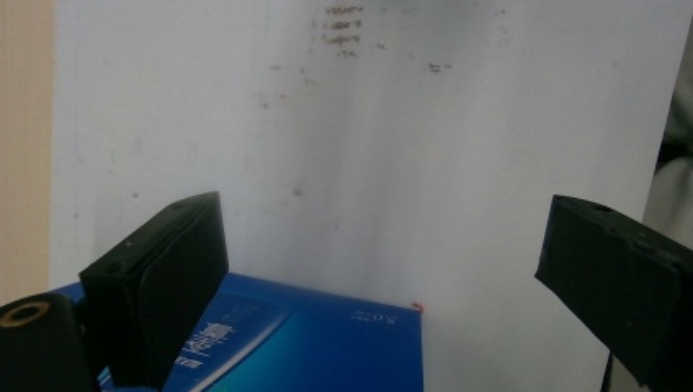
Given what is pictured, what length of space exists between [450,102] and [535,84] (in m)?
0.06

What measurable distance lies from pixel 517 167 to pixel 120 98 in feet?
1.11

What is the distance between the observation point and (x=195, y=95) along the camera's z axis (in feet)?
0.99

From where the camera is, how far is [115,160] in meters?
0.32

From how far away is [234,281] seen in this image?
29.5 cm

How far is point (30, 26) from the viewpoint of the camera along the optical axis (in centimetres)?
33.8

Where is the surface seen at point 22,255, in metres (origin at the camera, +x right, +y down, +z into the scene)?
(-0.338, 0.062, 0.367)

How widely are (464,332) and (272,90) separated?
0.25m

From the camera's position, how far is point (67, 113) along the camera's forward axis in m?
0.32

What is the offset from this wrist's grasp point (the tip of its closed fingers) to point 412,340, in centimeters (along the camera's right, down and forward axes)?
(3.4, 8.9, 12.3)

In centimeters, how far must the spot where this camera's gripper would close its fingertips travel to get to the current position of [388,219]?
17.2

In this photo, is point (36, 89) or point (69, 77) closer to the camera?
point (69, 77)

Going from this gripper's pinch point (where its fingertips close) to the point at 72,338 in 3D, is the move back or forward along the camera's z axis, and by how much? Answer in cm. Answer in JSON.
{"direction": "back", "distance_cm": 5.9}

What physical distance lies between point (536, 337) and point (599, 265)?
240mm

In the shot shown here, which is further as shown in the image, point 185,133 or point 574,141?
point 185,133

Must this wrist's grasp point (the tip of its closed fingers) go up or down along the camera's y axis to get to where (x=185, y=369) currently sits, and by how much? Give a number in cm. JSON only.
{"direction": "down", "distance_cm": 8.0}

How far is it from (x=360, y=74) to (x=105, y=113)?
23.3 centimetres

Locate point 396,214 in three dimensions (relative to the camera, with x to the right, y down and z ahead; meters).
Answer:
(0.039, 0.015, 0.282)

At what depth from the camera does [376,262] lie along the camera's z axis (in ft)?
0.95

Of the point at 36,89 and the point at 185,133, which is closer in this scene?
the point at 185,133

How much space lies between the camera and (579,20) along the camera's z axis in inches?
9.70

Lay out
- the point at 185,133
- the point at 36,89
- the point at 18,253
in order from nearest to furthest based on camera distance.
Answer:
the point at 185,133 < the point at 36,89 < the point at 18,253

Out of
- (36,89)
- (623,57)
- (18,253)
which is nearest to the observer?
(623,57)

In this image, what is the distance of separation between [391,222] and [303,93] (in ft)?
0.41

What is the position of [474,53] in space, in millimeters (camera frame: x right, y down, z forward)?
(94, -106, 260)

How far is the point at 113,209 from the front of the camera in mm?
327

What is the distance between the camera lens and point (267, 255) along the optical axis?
0.999 ft
